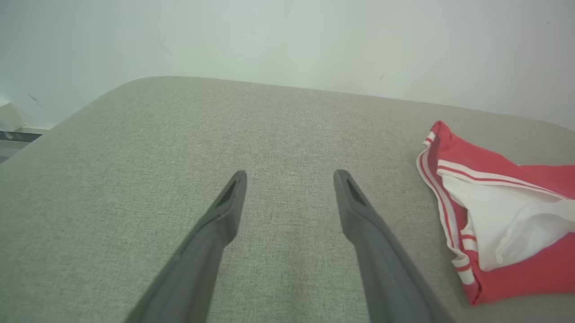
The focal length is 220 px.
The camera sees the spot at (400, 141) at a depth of 11 inches.
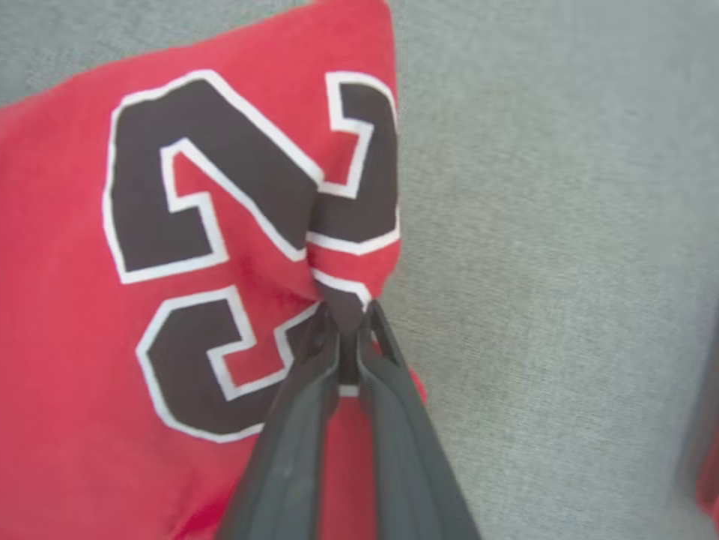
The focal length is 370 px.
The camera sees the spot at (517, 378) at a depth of 7 inches.
